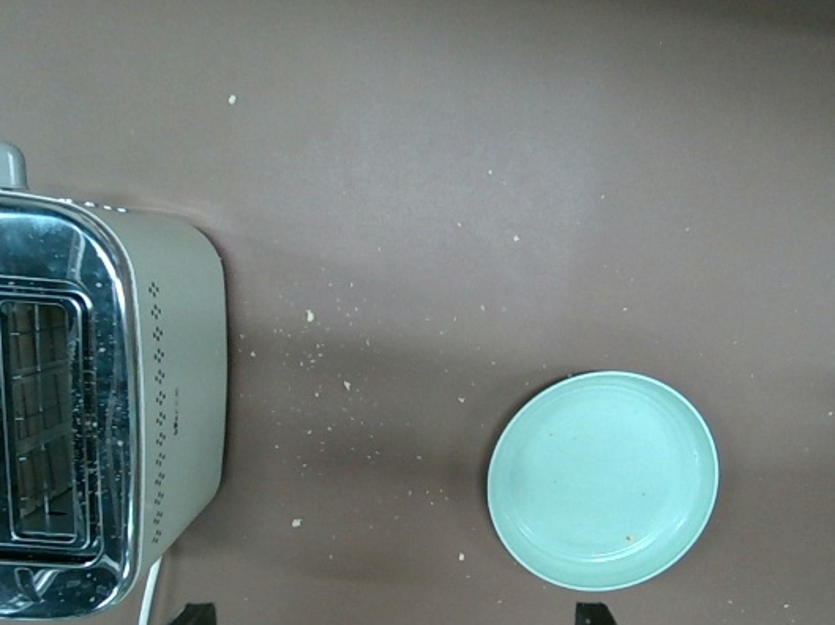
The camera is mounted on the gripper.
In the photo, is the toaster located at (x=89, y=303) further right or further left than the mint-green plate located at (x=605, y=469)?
left
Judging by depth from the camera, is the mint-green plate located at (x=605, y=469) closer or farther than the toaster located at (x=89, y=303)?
farther
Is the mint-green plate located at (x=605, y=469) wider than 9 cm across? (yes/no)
yes
